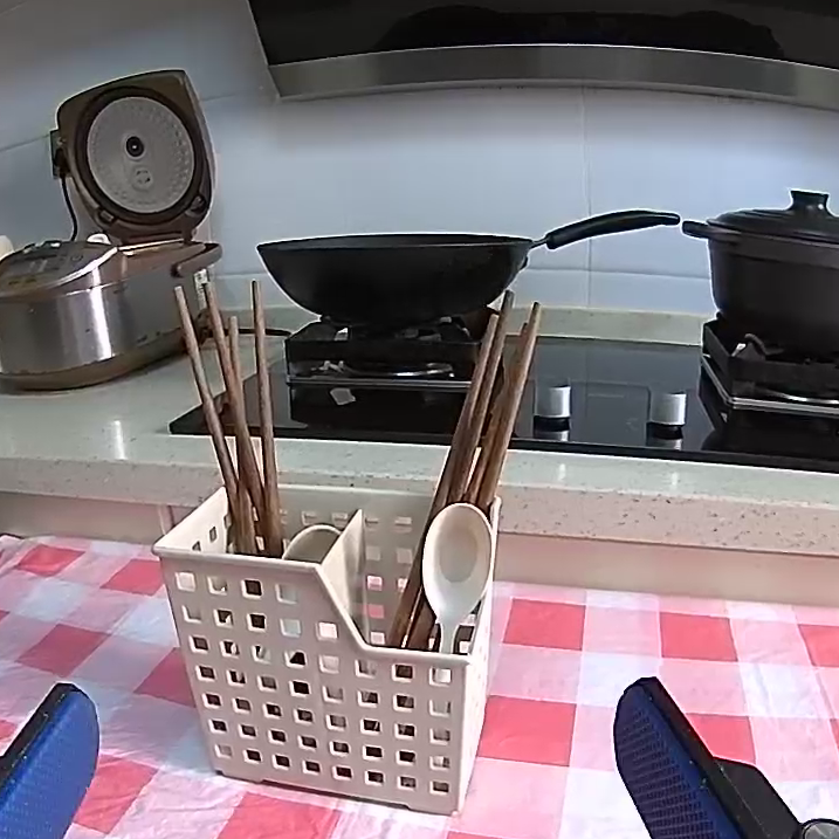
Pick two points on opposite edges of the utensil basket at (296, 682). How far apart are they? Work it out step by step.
Real size ≈ 16.2 cm
Edges: (305, 788), (332, 487)
Apparent size = √((332 − 305)² + (788 − 487)²) = 302 px
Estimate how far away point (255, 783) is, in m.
0.38
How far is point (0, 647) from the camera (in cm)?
51.5
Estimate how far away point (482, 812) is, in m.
0.35
